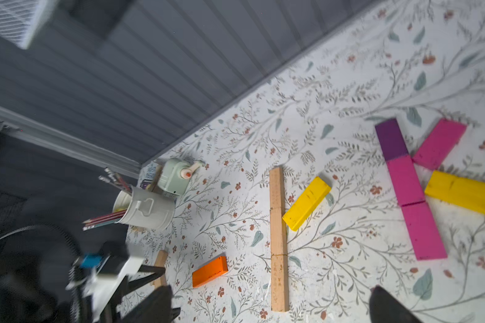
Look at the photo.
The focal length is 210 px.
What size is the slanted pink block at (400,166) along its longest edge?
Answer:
6.0 cm
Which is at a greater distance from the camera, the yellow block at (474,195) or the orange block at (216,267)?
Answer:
the orange block
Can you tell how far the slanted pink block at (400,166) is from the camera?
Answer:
27.7 cm
